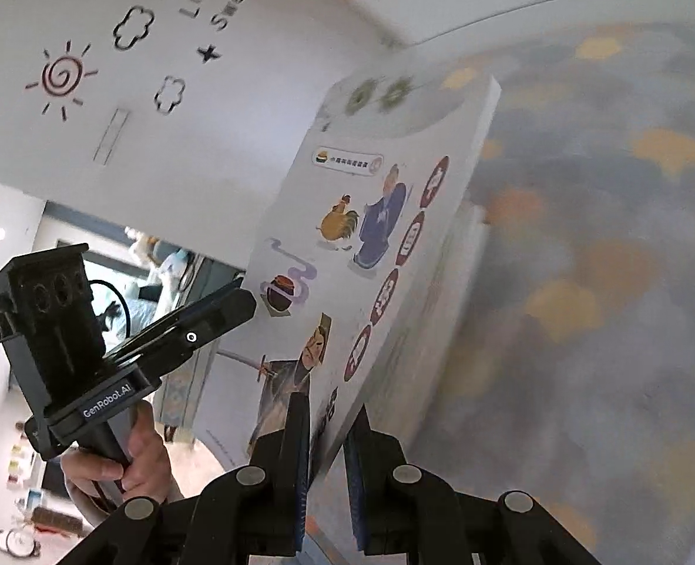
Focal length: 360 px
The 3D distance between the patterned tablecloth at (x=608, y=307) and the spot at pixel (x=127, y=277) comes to 443.3 cm.
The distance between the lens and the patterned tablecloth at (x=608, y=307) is 17.3 cm.
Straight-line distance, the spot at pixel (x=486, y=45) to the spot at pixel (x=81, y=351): 50.2 cm.
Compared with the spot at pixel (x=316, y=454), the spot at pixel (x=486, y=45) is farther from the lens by 24.0 cm.
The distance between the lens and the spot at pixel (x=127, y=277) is 367.9 cm.
